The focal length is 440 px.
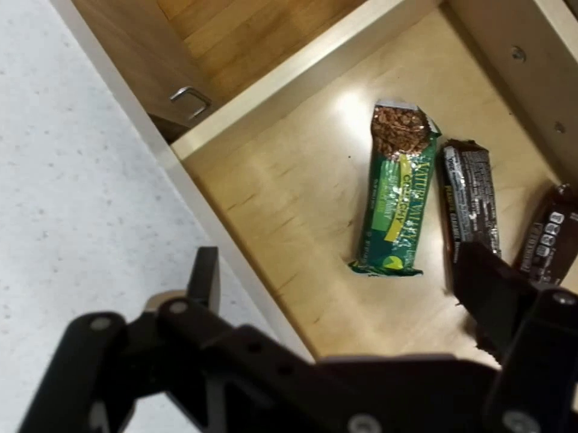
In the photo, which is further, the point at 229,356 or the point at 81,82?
the point at 81,82

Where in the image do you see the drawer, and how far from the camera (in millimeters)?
[306, 72], 273 millimeters

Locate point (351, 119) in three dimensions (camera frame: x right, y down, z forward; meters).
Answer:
(0.050, -0.078, 0.358)

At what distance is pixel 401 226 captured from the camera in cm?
33.8

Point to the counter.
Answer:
(35,180)

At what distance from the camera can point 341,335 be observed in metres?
0.37

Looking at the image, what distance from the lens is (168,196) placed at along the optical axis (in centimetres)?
21.7

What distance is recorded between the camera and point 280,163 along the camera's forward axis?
365 mm

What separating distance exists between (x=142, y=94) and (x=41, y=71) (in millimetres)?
115

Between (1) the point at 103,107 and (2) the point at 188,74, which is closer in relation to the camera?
(1) the point at 103,107

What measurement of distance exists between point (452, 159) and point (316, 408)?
0.970 ft

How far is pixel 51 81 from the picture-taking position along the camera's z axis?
0.22 metres

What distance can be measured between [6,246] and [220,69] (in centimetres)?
92.7

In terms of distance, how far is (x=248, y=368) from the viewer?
84 millimetres

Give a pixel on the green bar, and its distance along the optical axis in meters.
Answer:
[395,192], 0.336 meters

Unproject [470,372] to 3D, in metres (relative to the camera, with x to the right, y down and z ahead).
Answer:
(0.036, 0.032, 0.092)

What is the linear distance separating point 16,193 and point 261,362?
20.1 cm

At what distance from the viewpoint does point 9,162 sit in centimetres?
22.3

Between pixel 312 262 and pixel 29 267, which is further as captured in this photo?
pixel 312 262

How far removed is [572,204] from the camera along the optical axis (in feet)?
1.08
